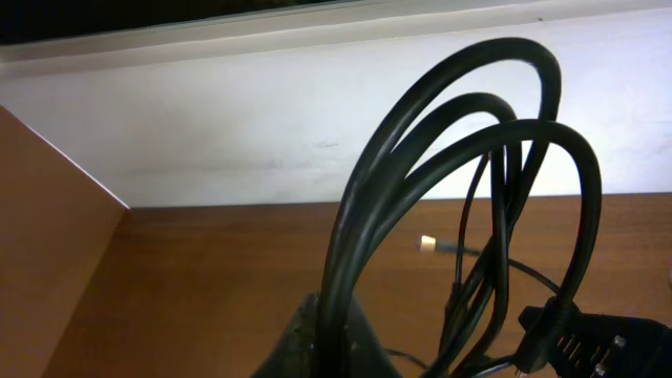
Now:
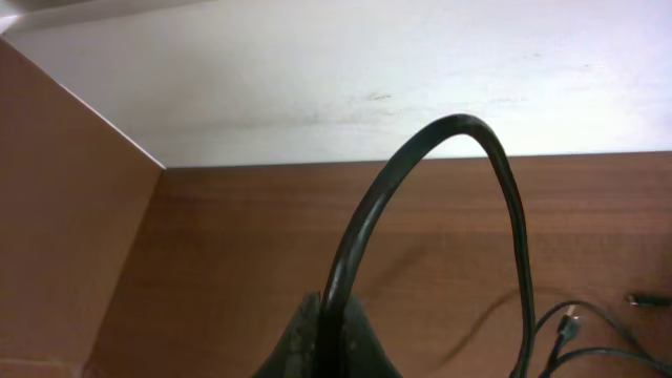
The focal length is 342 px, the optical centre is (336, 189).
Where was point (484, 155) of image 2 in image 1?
[427, 198]
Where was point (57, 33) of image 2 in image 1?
[33, 82]
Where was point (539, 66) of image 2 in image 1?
[460, 122]
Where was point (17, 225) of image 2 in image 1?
out of view
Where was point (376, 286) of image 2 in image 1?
hidden
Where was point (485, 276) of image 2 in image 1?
[426, 309]
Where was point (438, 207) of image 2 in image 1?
[386, 245]
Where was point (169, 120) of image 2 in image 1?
[136, 162]
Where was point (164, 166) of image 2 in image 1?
[128, 206]
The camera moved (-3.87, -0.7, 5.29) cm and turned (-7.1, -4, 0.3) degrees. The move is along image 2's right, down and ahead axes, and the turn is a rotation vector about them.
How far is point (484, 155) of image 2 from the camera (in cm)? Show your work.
Same point in image 1: (427, 198)
Lens distortion: small
With the camera's turn undone = (427, 198) rotated by (7.1, 4, -0.3) degrees = (454, 155)
Shift in x = 454 − 484 = -30 px
Pixels from centre = 454 − 336 = 118 px
Depth = (focal length × move right − pixels from centre × move ahead) ÷ shift = (342 × (-3.87) − 118 × 5.29) ÷ (-30) = (-1323.54 − 624.22) ÷ (-30) = -1947.76 ÷ (-30) = 64.9 cm
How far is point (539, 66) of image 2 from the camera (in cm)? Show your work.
Same point in image 1: (460, 122)
Lens distortion: small
With the camera's turn undone = (460, 122) rotated by (7.1, 4, -0.3) degrees = (492, 73)
Shift in x = 492 − 539 = -47 px
Pixels from centre = 492 − 336 = 156 px
Depth = (focal length × move right − pixels from centre × move ahead) ÷ shift = (342 × (-3.87) − 156 × 5.29) ÷ (-47) = (-1323.54 − 825.24) ÷ (-47) = -2148.78 ÷ (-47) = 45.7 cm
